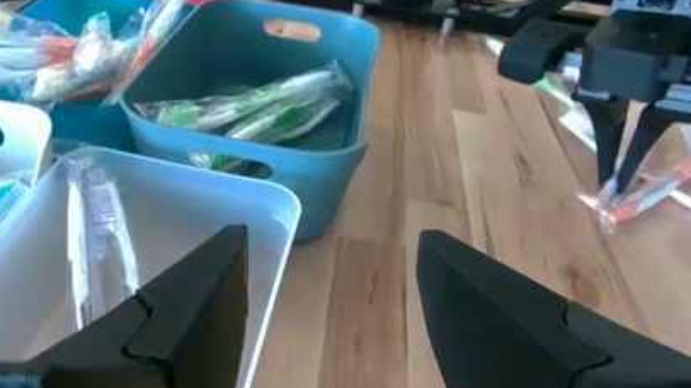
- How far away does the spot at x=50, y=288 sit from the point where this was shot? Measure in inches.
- 10.3 inches
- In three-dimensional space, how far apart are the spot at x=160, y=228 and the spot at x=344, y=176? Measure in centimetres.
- 10.7 centimetres
